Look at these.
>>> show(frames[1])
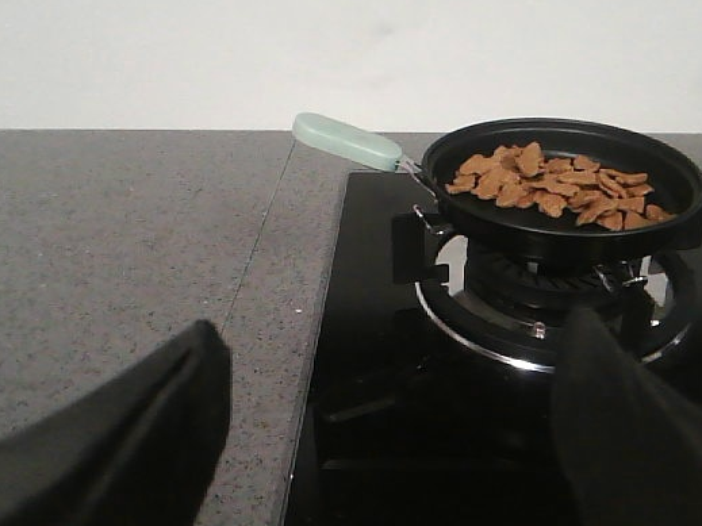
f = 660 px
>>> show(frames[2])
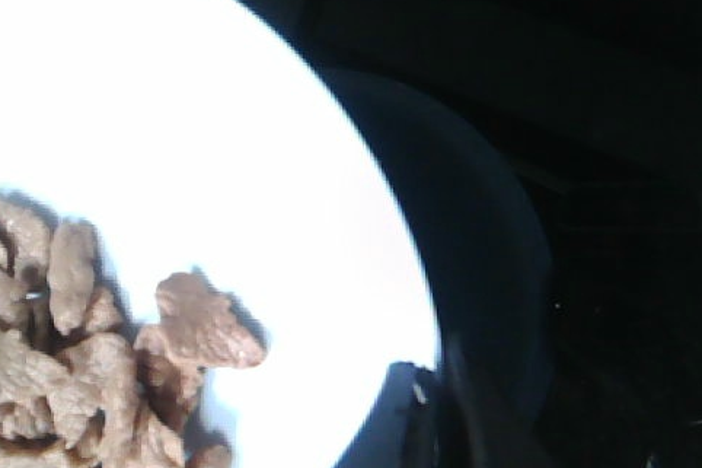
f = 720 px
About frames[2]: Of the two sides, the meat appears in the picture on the left.
